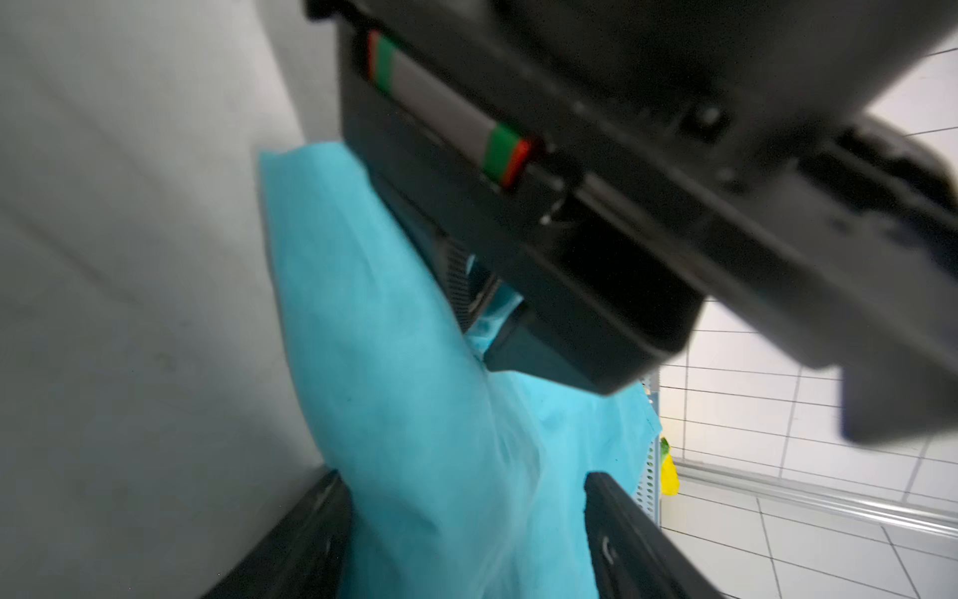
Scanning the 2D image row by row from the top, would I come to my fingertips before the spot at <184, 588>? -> yes
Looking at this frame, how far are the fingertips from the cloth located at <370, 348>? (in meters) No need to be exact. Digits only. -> 0.05
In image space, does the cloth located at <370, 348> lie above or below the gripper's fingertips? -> above
